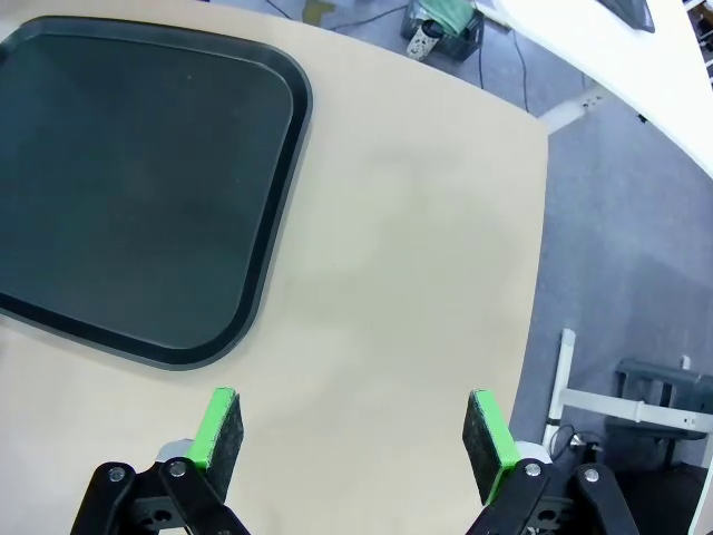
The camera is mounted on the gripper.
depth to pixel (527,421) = 1270 mm
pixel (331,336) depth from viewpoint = 306 mm
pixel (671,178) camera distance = 1608 mm
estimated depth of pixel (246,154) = 296 mm
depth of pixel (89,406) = 253 mm
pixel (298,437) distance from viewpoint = 293 mm
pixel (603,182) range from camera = 1444 mm
